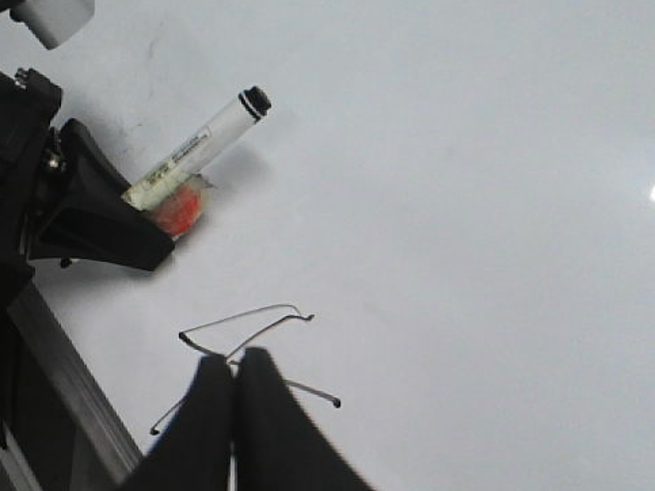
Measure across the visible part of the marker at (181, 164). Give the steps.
Actual span ≈ 8.2 cm
Endpoints: (133, 207), (263, 94)
Span in pixels = sqrt((263 - 133)^2 + (207 - 94)^2) = 172 px
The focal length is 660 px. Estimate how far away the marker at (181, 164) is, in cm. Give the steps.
Distance from the camera = focal length * actual span / span in pixels = 660 * 8.2 / 172 = 31.5 cm
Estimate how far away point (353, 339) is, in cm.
30.0
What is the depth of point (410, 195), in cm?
31.0
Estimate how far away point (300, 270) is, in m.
0.321
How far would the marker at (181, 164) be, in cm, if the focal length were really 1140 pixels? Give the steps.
Distance from the camera = focal length * actual span / span in pixels = 1140 * 8.2 / 172 = 54.3 cm
